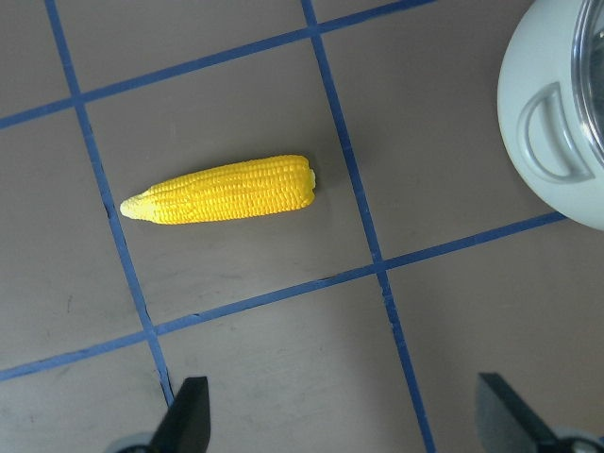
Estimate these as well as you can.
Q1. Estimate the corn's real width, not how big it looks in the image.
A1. ~4.7 cm

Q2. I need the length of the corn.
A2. ~18.3 cm

